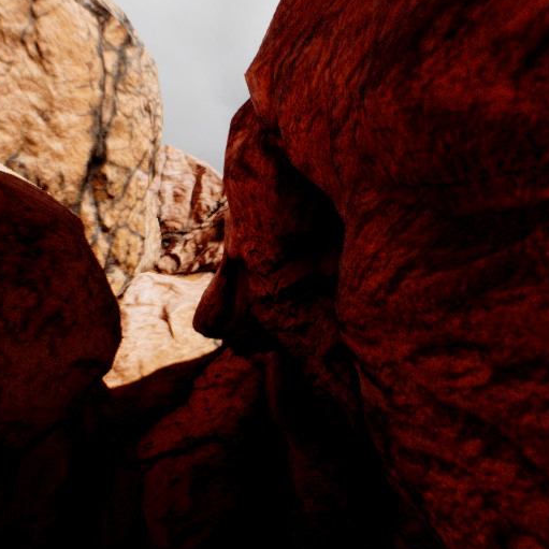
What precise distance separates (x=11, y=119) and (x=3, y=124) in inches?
15.9

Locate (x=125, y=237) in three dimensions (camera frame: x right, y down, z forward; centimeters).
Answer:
(-908, -232, 2159)

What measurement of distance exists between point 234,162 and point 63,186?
1487 cm

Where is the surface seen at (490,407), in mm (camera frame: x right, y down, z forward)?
(1414, 863, 2219)

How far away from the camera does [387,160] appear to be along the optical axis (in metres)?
2.68

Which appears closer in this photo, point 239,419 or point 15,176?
point 15,176

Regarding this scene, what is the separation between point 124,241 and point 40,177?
6.05m

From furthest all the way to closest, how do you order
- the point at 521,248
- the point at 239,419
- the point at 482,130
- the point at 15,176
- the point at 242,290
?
the point at 239,419, the point at 242,290, the point at 15,176, the point at 521,248, the point at 482,130

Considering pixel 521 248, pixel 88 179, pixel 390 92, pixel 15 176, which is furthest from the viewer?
pixel 88 179

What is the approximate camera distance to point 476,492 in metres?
2.33

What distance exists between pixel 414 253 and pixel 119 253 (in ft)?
70.7

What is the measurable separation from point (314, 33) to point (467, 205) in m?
2.70

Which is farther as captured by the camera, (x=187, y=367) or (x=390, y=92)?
(x=187, y=367)

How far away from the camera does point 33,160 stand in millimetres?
15804

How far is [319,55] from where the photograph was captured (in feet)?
10.6

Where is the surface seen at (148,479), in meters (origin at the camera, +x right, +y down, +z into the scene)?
(-5.31, 8.71, 15.71)

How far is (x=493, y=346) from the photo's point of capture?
7.16ft

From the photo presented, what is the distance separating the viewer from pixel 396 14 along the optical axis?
210 centimetres

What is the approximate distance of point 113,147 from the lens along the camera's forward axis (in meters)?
19.6

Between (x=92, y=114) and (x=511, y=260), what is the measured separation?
20951 mm

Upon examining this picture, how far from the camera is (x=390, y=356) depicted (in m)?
3.07

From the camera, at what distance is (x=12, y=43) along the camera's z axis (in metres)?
13.8
